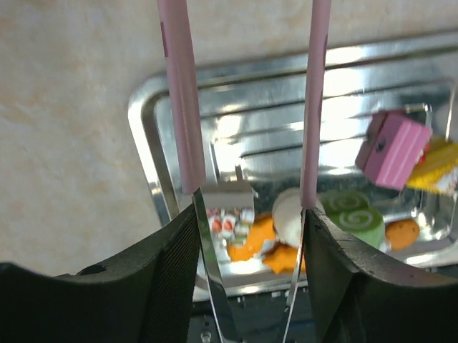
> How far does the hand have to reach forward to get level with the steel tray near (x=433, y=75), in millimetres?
Around 175 mm.
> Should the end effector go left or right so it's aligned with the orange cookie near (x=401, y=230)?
Right.
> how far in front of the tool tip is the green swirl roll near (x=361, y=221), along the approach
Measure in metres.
Around 0.087 m.
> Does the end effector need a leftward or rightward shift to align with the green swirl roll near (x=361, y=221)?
Right.
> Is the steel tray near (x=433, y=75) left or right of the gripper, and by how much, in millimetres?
Right by 171 mm.
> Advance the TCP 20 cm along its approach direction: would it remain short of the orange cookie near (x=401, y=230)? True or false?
False.
